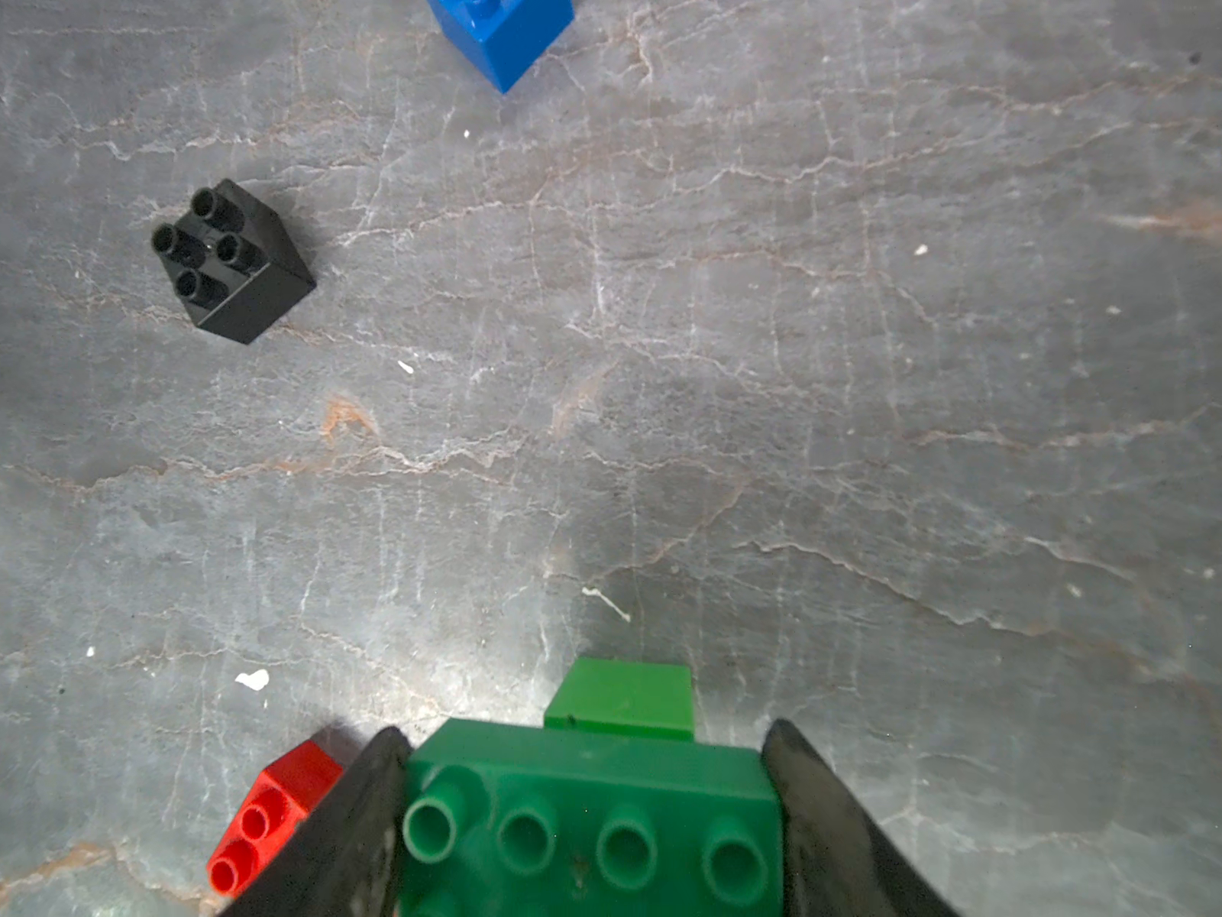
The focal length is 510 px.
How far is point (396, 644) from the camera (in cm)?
15.6
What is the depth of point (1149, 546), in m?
0.124
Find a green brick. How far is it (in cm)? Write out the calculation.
Pixel: (556, 823)
Endpoints: (405, 818), (780, 818)
Size in the image = 780 - 405 = 375 px
Real size ≈ 6.0 cm
Depth = focal length · real size / size in the image = 510 · 6.0 / 375 = 8.2 cm
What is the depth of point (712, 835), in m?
0.078
